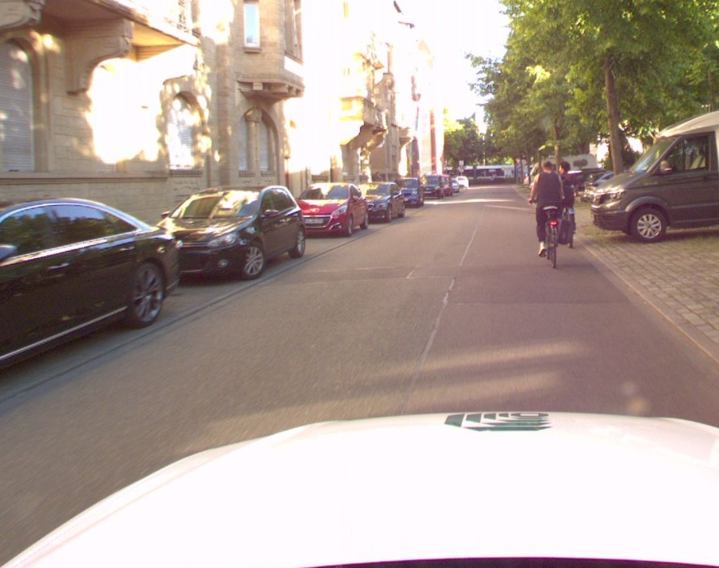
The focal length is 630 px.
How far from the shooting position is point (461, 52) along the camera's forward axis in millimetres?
26790

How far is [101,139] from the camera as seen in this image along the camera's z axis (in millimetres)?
13461

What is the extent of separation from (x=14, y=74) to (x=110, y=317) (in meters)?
5.89

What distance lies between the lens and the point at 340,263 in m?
12.3

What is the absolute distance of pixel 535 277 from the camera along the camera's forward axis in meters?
9.13

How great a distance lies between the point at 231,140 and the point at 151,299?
1152cm

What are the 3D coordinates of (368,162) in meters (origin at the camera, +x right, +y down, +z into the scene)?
(0.68, -6.90, 36.61)

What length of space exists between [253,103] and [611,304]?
50.7ft

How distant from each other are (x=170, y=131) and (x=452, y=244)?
7.68 m

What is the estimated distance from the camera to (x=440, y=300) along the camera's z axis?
7.93m

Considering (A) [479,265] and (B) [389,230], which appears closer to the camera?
(A) [479,265]

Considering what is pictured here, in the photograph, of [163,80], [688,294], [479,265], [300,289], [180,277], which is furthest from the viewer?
[163,80]

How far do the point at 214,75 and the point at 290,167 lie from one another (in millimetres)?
7641

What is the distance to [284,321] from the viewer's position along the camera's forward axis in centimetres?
762

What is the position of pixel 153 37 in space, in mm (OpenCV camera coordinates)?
(-3899, -4743, 12732)

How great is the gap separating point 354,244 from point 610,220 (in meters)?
6.45

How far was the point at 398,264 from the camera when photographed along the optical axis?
37.5 feet

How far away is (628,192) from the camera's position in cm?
1189

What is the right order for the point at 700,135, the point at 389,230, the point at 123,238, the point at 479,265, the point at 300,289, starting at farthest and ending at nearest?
the point at 389,230
the point at 700,135
the point at 479,265
the point at 300,289
the point at 123,238

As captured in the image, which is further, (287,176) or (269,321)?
(287,176)

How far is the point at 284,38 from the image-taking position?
62.7 feet

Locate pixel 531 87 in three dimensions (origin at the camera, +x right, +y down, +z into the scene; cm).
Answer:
(789, -879, 2739)

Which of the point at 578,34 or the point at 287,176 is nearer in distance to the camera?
the point at 578,34
